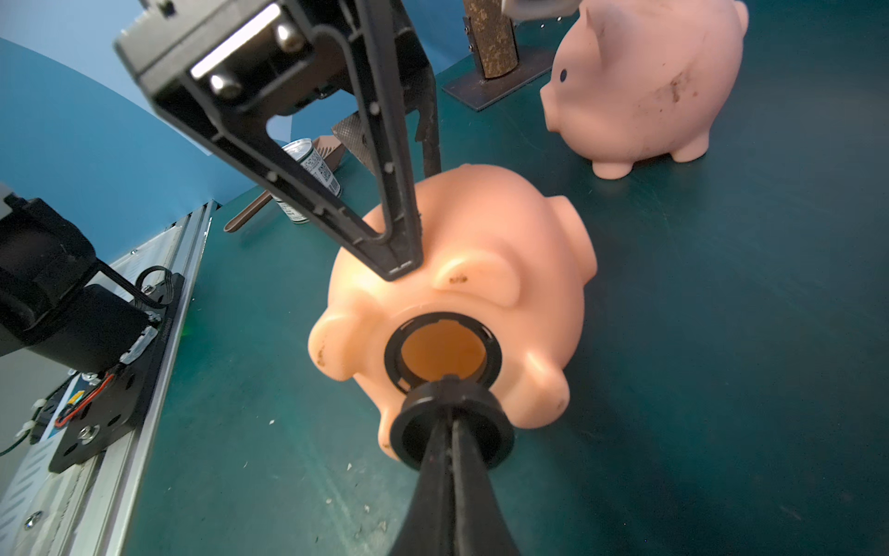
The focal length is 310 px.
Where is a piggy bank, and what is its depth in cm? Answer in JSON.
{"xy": [483, 317], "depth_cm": 10.5}
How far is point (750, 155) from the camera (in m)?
0.215
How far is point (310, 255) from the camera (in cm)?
32.7
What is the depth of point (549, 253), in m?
0.111
